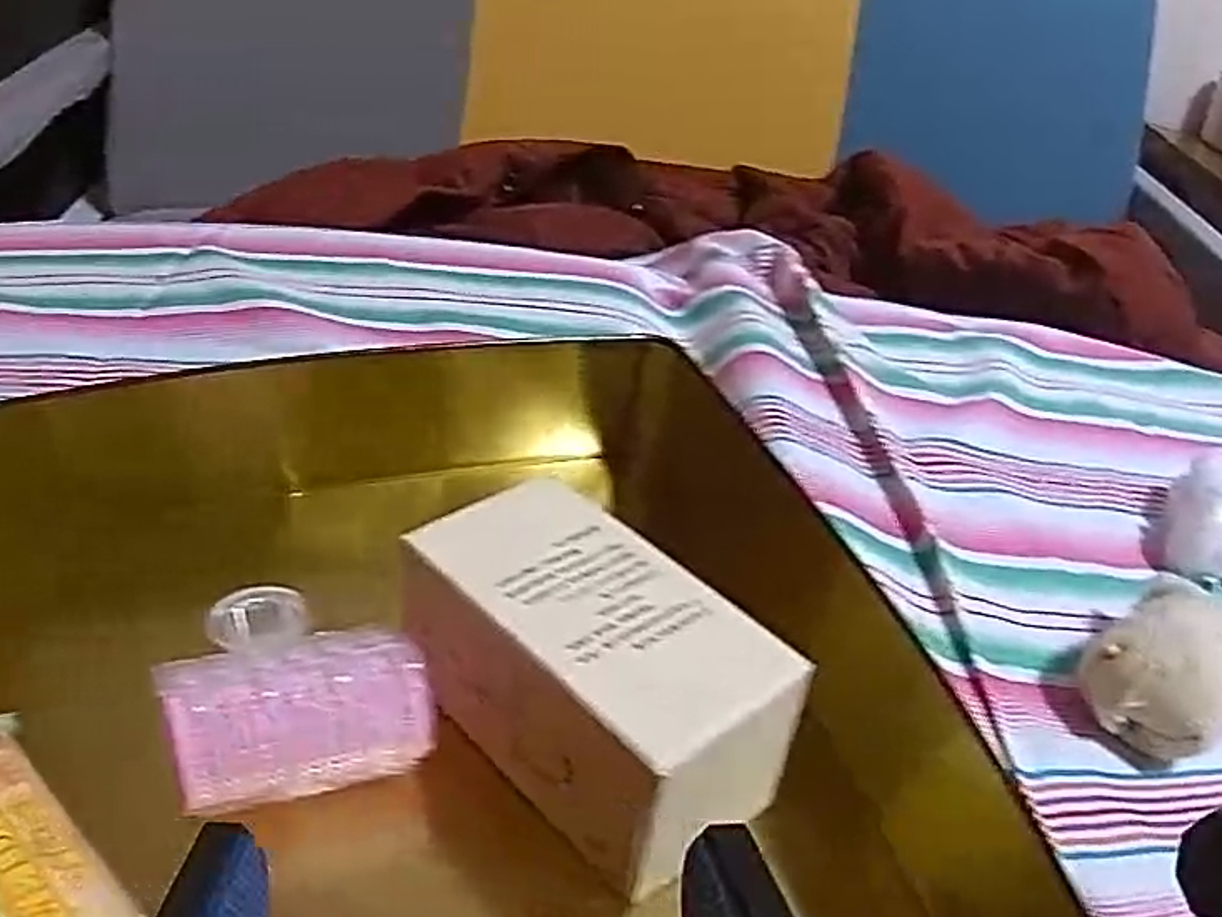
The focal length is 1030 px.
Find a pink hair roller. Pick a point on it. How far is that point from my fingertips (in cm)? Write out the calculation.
Where the fingertips would meet: at (470, 838), depth ≈ 13.1 cm
Pink hair roller: at (289, 726), depth ≈ 23.5 cm
Forward = object depth - fingertip depth = 23.5 - 13.1 = 10.4 cm
Right of the fingertips ≈ -4.2 cm
Down from the fingertips ≈ 0.1 cm
Straight-line distance = sqrt(forward^2 + right^2 + down^2) = sqrt(10.4^2 + (-4.2)^2 + 0.1^2) = 11.2 cm
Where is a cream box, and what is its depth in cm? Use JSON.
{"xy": [597, 676], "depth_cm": 22.2}
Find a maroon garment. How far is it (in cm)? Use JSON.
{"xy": [747, 205], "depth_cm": 87.7}
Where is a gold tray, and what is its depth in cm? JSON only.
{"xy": [247, 442], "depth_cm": 33.2}
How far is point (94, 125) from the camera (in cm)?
99.6
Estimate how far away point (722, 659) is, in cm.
22.7
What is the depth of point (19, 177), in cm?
105.3
